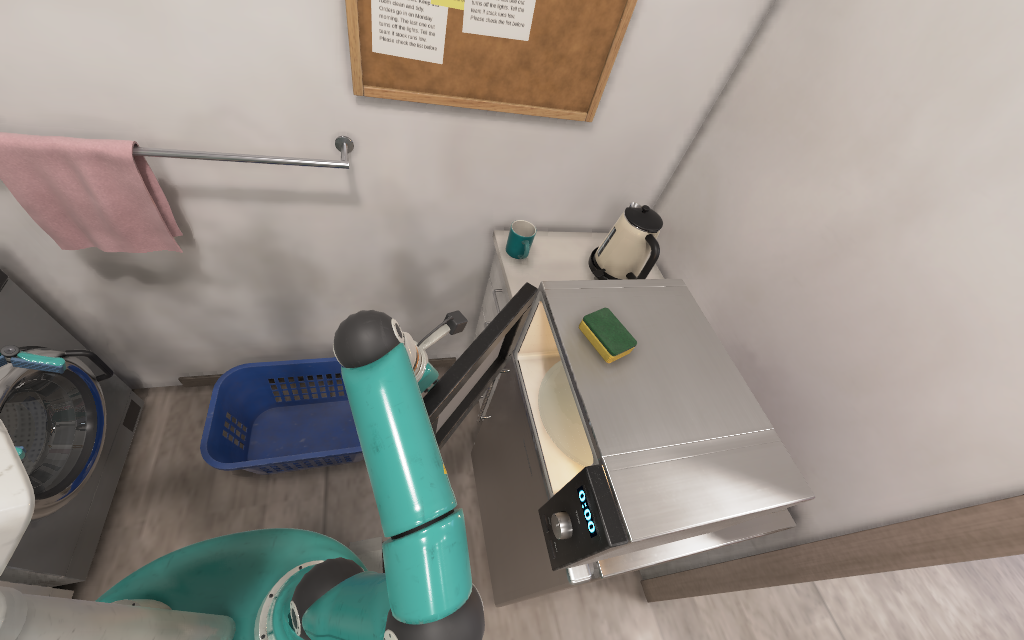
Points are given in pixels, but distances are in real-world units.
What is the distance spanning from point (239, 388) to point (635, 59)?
168.2 cm

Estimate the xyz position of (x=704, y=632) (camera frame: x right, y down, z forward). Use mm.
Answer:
(724, 1175, 1510)

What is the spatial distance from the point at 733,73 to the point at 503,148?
642 millimetres

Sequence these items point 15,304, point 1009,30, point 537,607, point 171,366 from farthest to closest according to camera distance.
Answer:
1. point 171,366
2. point 537,607
3. point 15,304
4. point 1009,30

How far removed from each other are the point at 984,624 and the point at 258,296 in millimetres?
3269

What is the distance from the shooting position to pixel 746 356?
1.072 meters

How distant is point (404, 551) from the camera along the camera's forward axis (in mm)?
350

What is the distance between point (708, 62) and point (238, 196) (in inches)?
50.05

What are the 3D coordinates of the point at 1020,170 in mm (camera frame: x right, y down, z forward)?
(759, -223, 600)

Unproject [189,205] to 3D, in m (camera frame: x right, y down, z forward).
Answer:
(-0.838, -0.298, 1.044)

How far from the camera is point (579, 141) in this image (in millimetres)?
1140

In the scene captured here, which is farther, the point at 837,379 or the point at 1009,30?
the point at 837,379

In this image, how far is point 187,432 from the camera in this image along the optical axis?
154.6 cm

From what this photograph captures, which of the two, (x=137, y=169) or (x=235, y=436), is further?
(x=235, y=436)

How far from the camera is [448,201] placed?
1207 millimetres

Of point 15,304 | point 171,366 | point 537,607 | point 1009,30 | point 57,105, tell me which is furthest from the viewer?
point 171,366

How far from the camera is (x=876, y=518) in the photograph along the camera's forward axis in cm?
79.9

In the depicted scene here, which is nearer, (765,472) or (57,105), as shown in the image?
(765,472)

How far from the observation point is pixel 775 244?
97.9cm

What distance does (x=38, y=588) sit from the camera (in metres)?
1.085

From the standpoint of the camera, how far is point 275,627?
2.026 feet

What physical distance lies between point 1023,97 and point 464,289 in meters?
1.355

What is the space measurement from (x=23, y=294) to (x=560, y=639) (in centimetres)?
190.8
